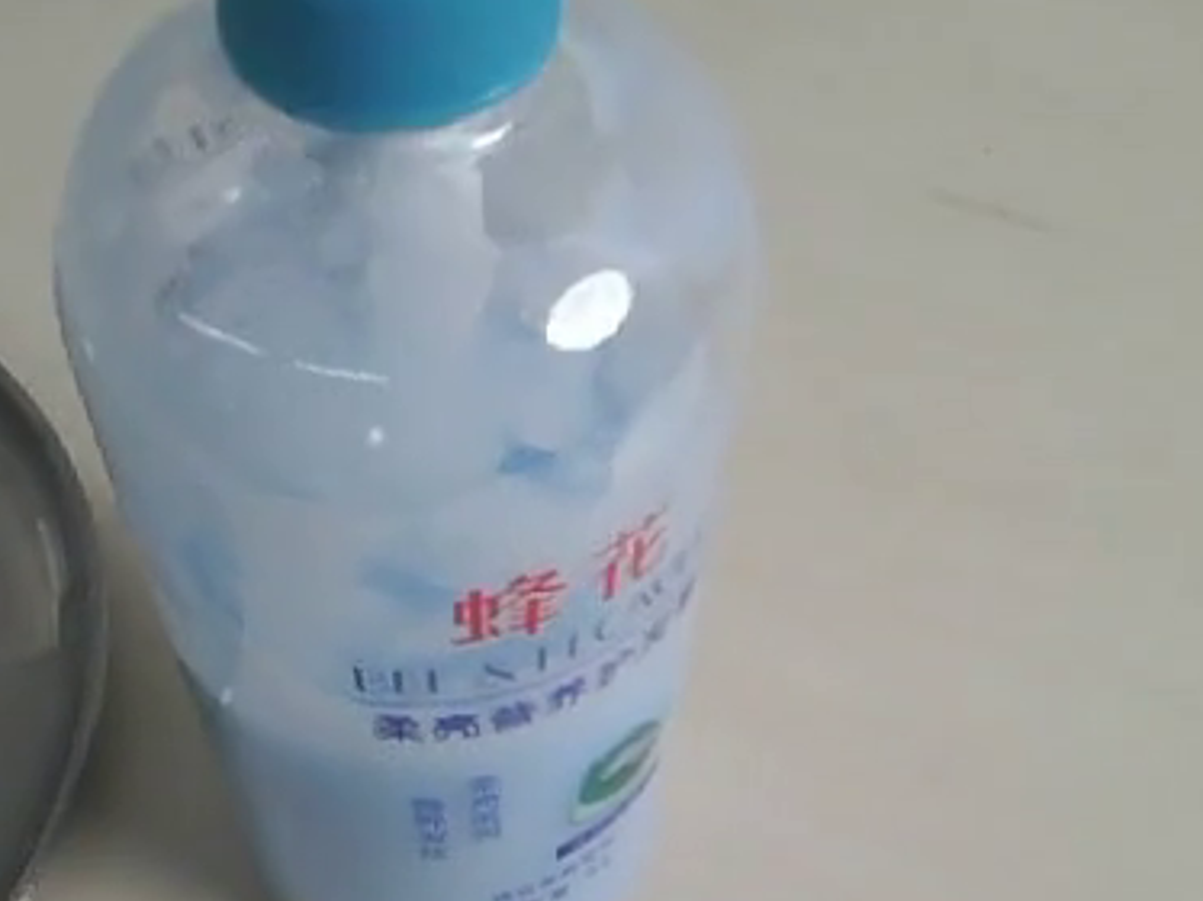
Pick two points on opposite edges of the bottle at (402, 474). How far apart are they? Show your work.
True size: about 7.8 cm
Opposite edges: (110, 474), (715, 474)
Size in the image = 715 - 110 = 605 px
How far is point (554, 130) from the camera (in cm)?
17.8
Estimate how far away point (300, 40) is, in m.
0.158
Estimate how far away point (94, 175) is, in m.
0.197
